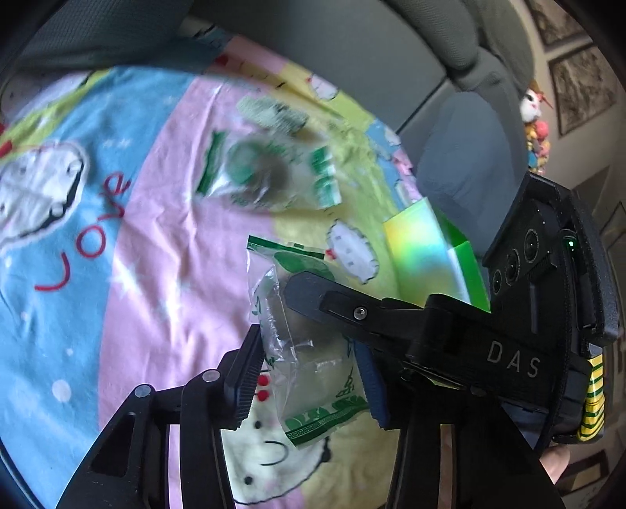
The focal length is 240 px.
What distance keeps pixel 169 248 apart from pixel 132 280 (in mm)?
32

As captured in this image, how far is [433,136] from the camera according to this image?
0.48 meters

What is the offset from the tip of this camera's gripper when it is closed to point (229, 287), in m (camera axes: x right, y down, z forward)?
(-0.053, -0.022, 0.020)

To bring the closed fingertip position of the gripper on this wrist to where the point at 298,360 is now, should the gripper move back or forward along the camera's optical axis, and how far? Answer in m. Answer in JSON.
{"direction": "back", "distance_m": 0.027}

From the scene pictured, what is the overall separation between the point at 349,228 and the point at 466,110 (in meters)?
0.50

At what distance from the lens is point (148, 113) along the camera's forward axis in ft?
0.53

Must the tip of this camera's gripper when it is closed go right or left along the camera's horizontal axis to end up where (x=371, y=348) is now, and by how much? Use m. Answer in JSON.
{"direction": "right", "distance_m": 0.023}

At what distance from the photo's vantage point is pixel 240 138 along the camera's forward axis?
0.496 feet

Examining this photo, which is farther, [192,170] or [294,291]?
[192,170]

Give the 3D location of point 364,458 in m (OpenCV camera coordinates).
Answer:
(0.044, 0.155, 0.149)

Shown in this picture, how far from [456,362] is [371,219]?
26.6cm

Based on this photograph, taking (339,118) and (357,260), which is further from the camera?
(339,118)

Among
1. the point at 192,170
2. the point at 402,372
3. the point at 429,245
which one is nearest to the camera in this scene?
the point at 402,372

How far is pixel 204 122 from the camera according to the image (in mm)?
201

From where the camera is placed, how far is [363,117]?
46.1cm

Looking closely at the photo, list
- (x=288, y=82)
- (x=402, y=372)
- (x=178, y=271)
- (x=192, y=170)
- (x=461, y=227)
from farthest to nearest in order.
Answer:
(x=461, y=227) > (x=288, y=82) > (x=192, y=170) > (x=178, y=271) > (x=402, y=372)

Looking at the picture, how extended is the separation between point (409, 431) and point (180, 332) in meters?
0.12

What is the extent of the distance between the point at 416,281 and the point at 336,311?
0.20 m

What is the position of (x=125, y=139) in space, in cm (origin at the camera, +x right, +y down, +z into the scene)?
(-15.6, -10.8, 13.7)

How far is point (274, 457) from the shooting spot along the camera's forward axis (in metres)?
0.11

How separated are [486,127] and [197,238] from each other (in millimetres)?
643

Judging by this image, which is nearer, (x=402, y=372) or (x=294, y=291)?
(x=402, y=372)

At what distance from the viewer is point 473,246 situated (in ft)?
2.42

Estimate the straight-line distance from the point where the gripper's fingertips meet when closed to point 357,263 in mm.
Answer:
128

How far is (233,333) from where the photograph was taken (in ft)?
0.46

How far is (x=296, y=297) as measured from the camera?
3.96 inches

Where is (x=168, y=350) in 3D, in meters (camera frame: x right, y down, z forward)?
(-0.079, 0.046, 0.112)
